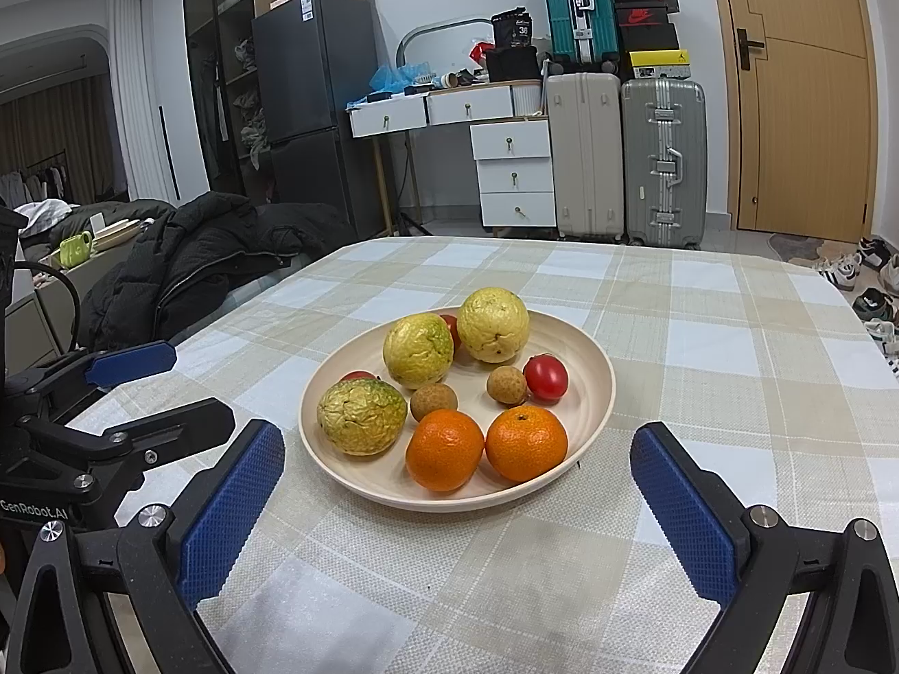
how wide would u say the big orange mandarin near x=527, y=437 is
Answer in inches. approximately 1.7 in
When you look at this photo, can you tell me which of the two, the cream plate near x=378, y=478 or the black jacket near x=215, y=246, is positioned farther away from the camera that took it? the black jacket
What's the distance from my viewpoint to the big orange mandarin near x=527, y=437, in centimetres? approximately 20.9 cm
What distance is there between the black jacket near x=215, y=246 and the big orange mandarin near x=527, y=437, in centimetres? approximately 82.1 cm
